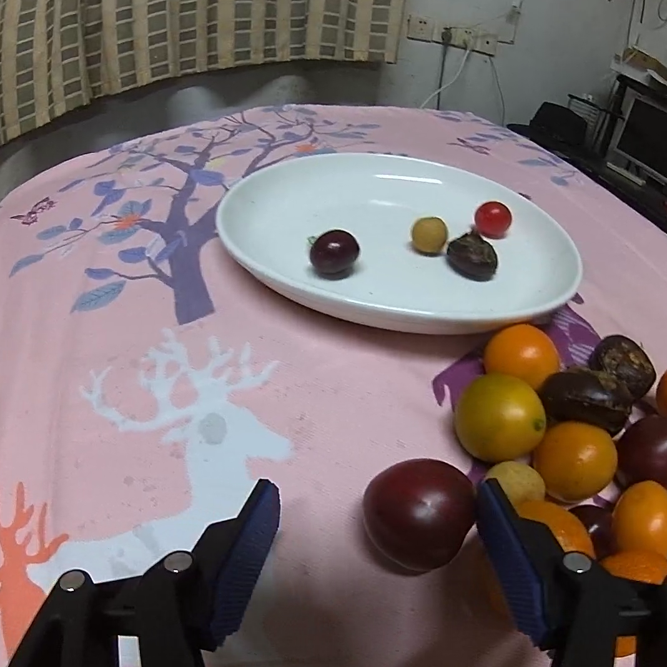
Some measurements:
[request] In the real world, how wide is the dark plum, in inches?
[reply] 1.5 in.
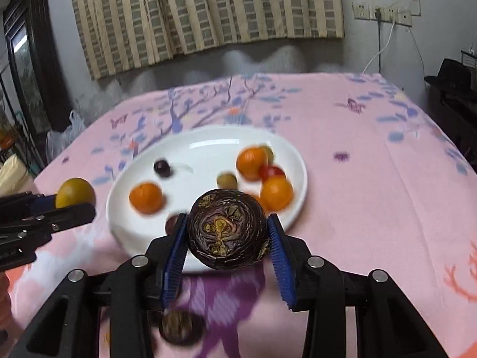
[request] In the real world, how wide is the dark purple wrinkled fruit, in inches?
[reply] 1.6 in.
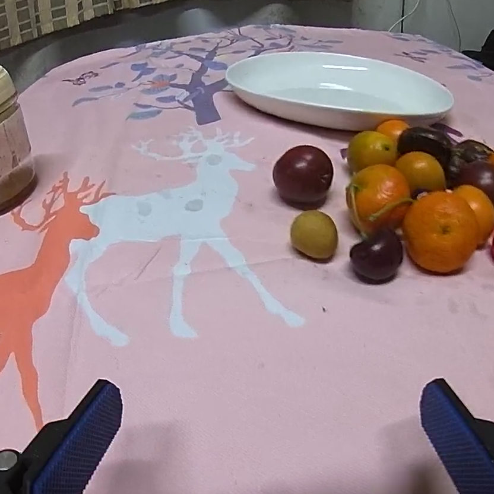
[request] In the real world, how wide is the yellow-green fruit, in inches?
[reply] 1.1 in.
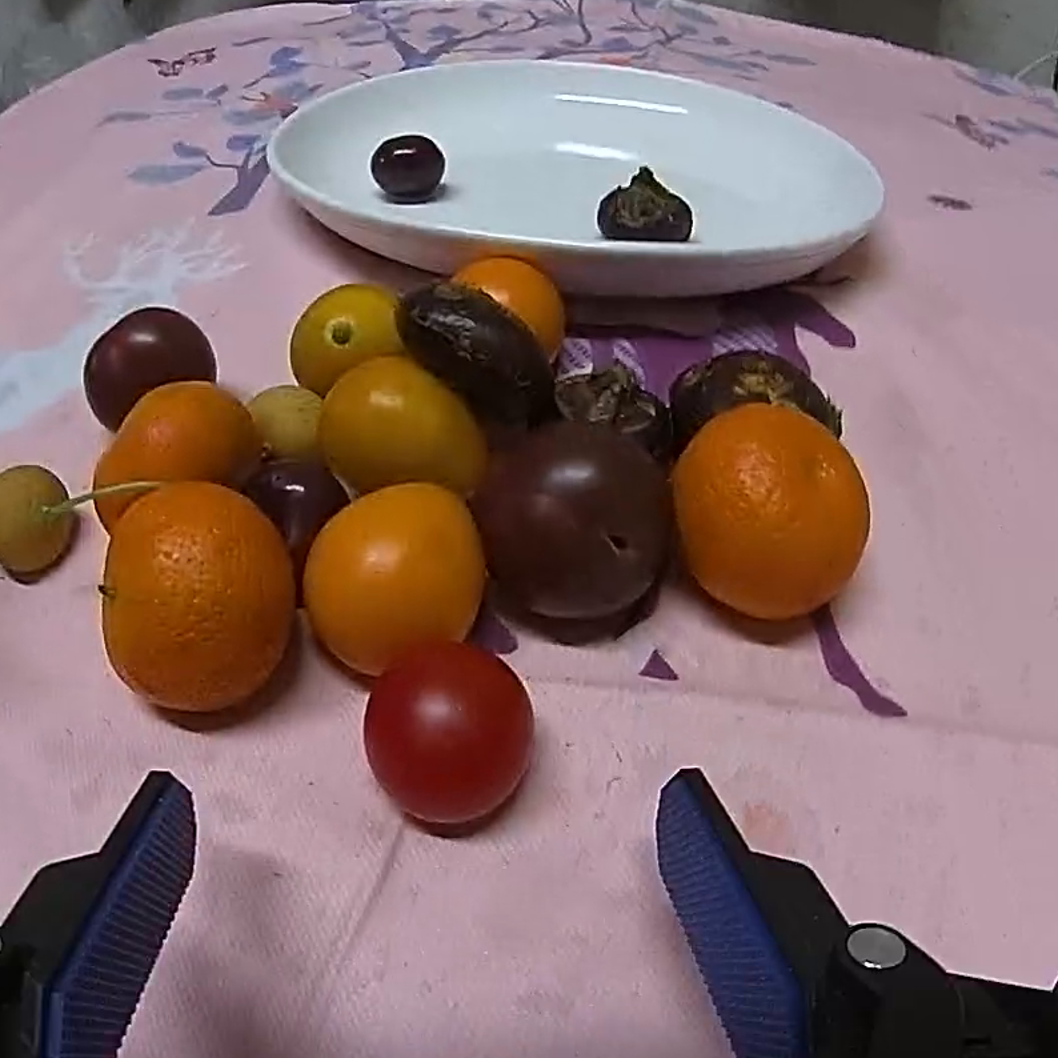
[request] In the real world, how wide is the red cherry tomato, in inches?
[reply] 1.2 in.
